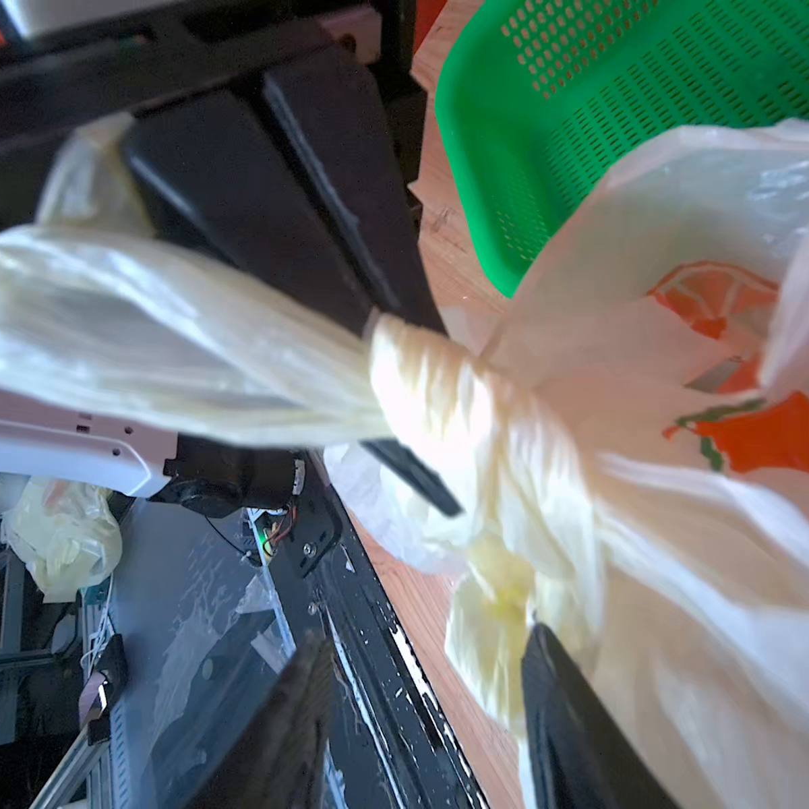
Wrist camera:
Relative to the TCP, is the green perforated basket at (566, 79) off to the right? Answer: Yes.
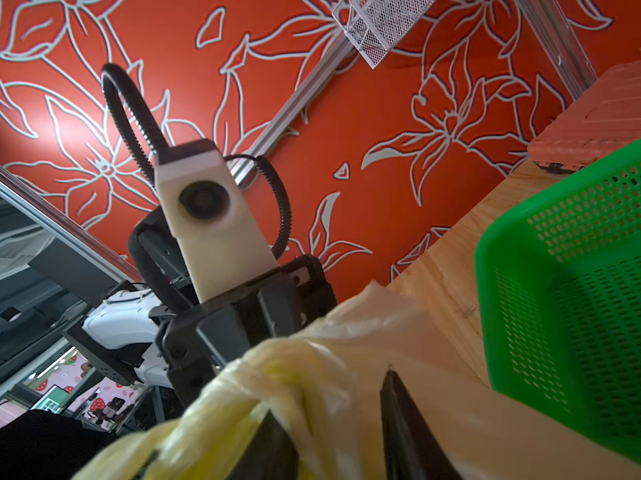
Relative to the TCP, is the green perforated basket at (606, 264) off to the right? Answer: Yes.
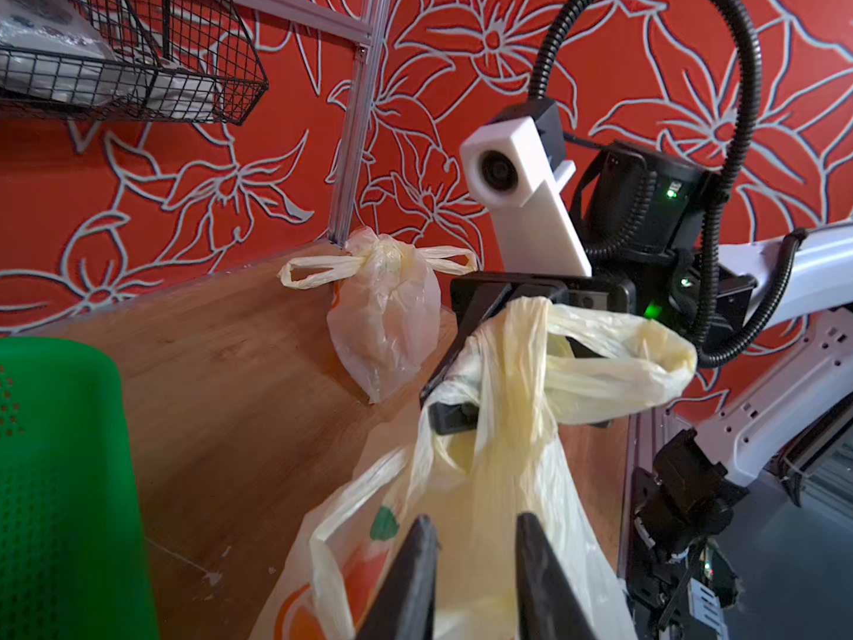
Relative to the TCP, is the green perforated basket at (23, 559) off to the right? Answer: No.
